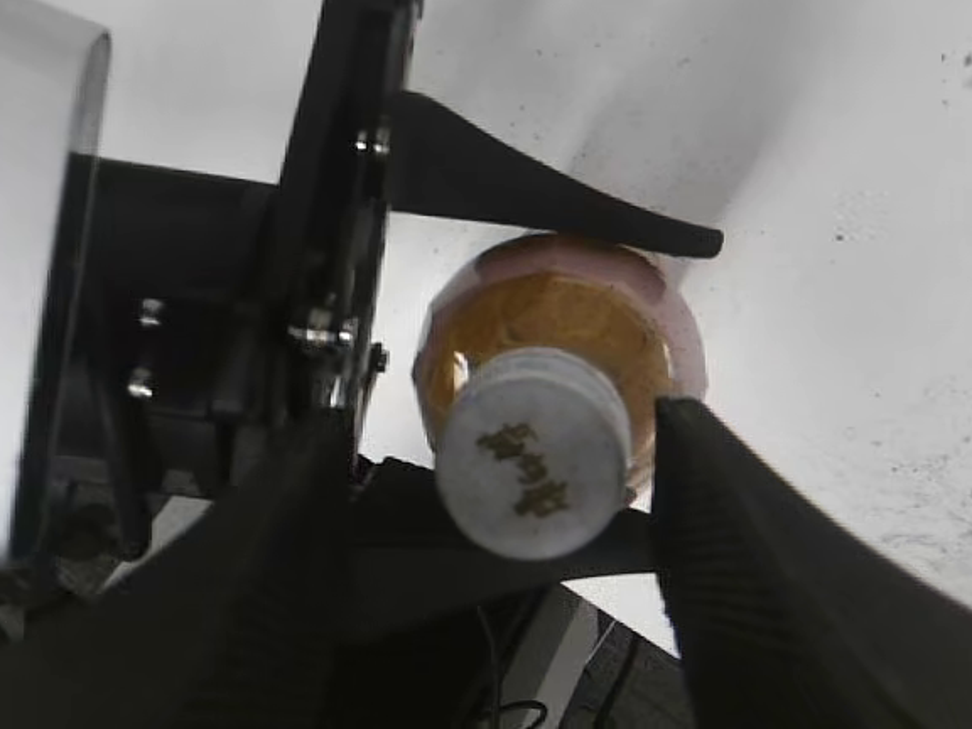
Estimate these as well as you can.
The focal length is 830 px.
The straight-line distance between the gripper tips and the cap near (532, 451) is 0.5 centimeters.
